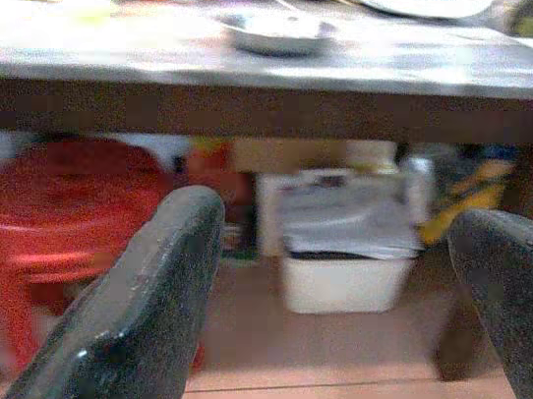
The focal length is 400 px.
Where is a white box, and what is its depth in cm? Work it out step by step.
Pixel: (366, 285)
Edges: (283, 283), (401, 288)
Span in pixels = sqrt((401 - 283)**2 + (288 - 283)**2) = 118 px
True span ~ 30.0 cm
Depth = focal length * true span / span in pixels = 400 * 30.0 / 118 = 101.7 cm
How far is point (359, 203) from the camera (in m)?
1.01
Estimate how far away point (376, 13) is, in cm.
84.5
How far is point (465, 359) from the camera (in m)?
0.86
